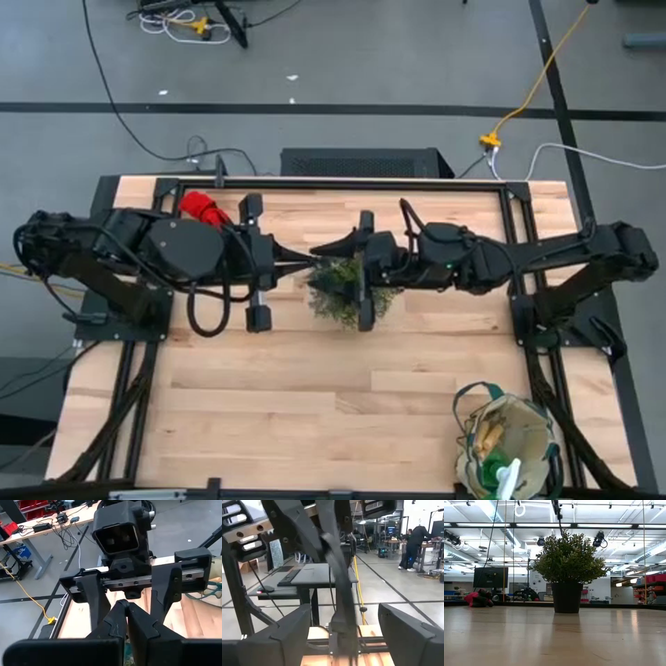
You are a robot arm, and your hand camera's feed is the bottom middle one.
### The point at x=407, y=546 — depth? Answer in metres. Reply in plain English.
The point at x=407, y=546 lies at roughly 4.525 m from the camera.

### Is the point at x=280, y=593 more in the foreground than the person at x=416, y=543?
Yep.

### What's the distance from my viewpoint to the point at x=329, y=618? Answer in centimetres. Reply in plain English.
From where the picture was taken, the point at x=329, y=618 is about 239.6 cm away.

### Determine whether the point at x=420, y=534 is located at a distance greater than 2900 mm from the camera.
Yep.

